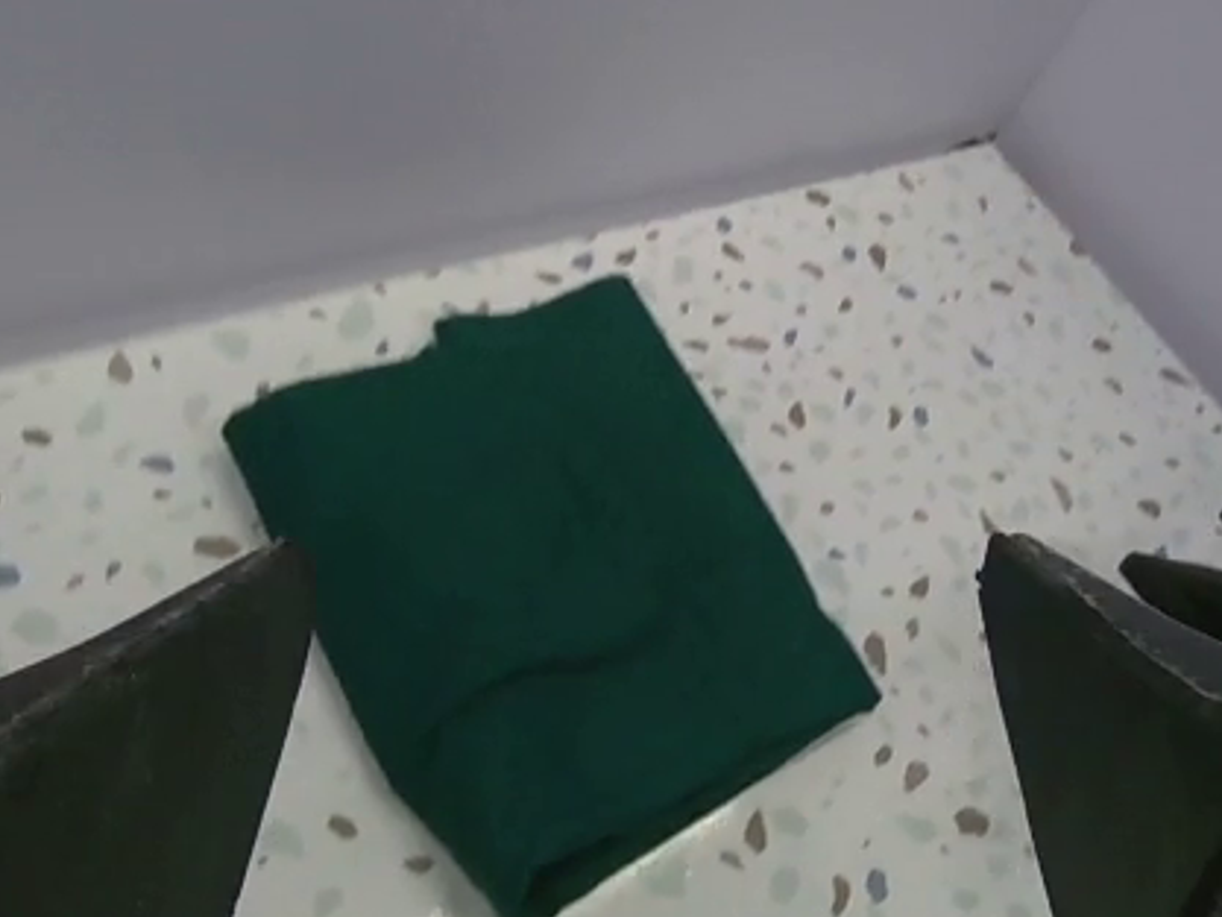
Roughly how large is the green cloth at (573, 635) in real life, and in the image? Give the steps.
True size ≈ 28.8 cm
Opposite edges: (409, 360), (684, 821)
Apparent size = √((684 − 409)² + (821 − 360)²) = 537 px
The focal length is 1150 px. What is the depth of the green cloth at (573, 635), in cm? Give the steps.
Distance = focal length × true size / apparent size = 1150 × 28.8 / 537 = 61.7 cm
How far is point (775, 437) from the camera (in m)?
0.726
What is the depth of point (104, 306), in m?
0.604
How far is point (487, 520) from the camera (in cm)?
60.6
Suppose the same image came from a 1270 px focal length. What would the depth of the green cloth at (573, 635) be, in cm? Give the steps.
Distance = focal length × true size / apparent size = 1270 × 28.8 / 537 = 68.1 cm
